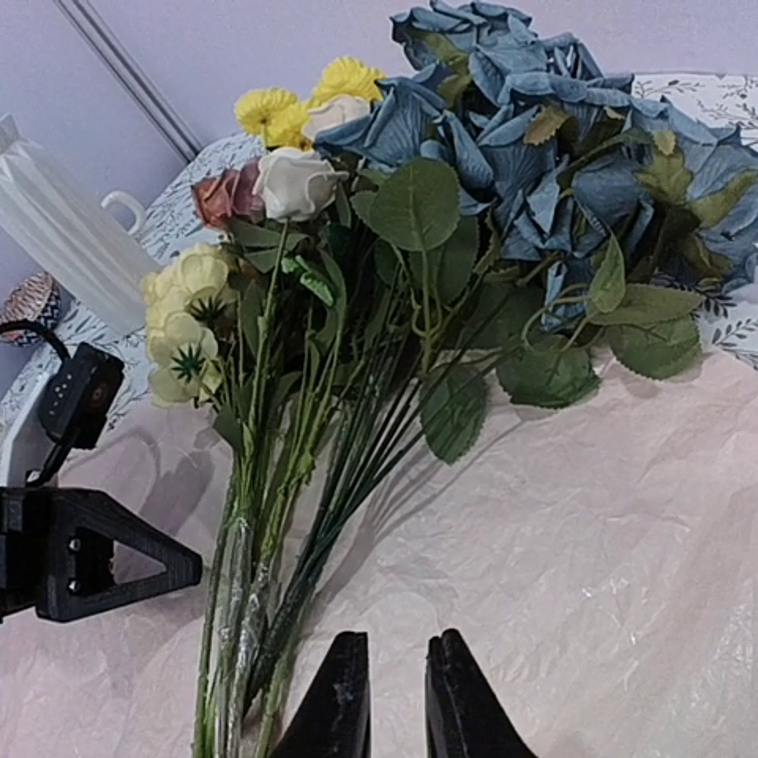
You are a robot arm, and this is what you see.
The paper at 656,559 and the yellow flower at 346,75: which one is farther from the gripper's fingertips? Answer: The yellow flower
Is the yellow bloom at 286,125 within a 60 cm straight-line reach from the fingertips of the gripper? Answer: Yes
